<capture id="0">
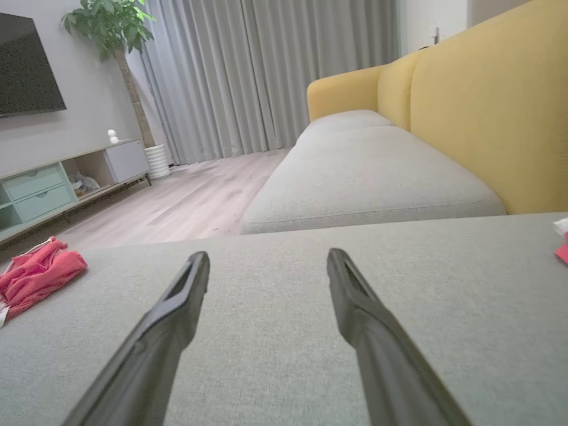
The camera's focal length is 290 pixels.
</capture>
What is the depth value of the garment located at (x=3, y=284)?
That's 37.9 cm.
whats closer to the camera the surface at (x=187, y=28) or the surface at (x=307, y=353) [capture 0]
Pretty sure it's the surface at (x=307, y=353).
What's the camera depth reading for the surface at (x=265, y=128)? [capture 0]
The depth is 379.0 cm.
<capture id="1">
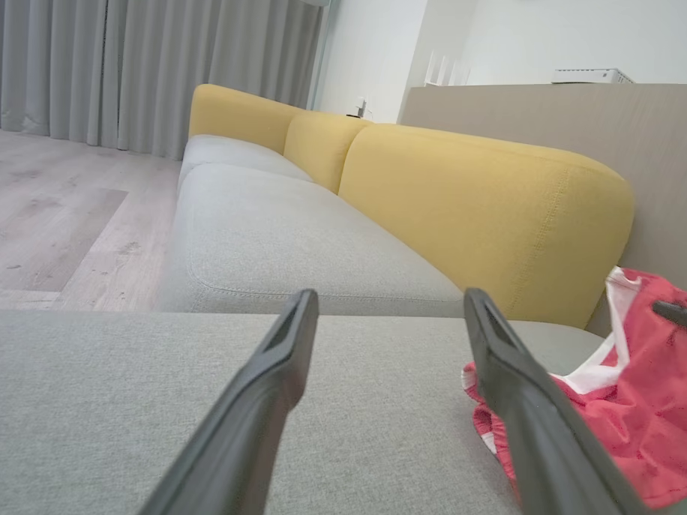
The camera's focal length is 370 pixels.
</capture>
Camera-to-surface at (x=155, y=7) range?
Approximately 298.9 cm.
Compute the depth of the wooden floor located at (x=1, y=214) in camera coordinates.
The camera is 146.7 cm from the wooden floor located at (x=1, y=214).
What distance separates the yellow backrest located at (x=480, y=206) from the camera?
I'd estimate 82.3 cm.
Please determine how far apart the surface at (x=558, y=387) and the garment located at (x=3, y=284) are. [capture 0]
Around 61.3 cm.
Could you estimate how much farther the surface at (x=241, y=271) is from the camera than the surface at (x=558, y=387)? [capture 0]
The surface at (x=241, y=271) is farther by 18.6 cm.
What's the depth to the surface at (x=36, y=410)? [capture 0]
I'd estimate 21.7 cm.
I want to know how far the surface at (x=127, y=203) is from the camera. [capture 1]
It's about 192.0 cm away.
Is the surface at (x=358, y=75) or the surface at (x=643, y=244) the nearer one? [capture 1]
The surface at (x=643, y=244) is the nearer one.
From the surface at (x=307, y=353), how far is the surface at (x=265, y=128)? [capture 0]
About 376.0 cm.
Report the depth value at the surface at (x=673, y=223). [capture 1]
Its depth is about 69.3 cm.
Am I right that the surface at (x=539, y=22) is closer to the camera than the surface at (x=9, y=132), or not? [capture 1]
Yes
